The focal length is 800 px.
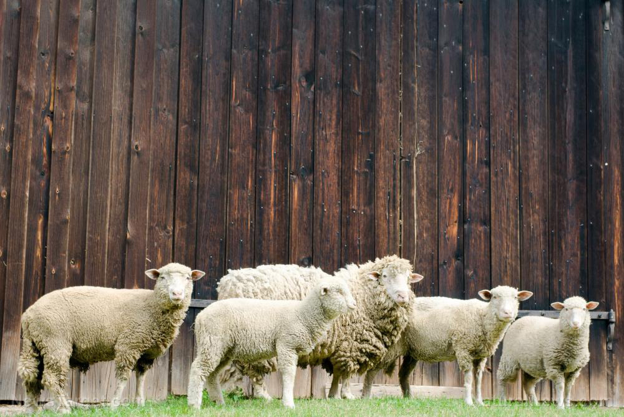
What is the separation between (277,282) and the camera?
9.18 m

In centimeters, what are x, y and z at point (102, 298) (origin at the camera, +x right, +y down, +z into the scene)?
(-215, 93, 817)

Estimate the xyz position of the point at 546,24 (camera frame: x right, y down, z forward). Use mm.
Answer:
(3243, -2547, 11023)

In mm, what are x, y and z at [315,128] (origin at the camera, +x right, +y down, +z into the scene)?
(45, -1054, 10430)

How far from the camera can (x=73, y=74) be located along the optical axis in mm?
10000

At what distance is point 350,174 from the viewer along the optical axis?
10.4 meters

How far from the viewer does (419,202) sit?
414 inches

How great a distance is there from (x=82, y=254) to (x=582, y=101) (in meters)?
6.91

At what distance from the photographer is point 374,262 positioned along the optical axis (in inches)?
386

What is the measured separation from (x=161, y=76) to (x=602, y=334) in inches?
263

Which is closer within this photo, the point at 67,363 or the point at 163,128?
the point at 67,363

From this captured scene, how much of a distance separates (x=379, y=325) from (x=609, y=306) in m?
3.47

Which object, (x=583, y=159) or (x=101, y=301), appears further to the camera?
(x=583, y=159)

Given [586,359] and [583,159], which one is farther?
[583,159]

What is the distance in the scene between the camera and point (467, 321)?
350 inches

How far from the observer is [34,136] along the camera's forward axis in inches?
386

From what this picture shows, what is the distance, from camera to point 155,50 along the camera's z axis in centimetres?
1020

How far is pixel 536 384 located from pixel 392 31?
506 cm

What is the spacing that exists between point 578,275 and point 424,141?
107 inches

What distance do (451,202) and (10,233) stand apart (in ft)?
18.3

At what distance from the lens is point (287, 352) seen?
771 cm
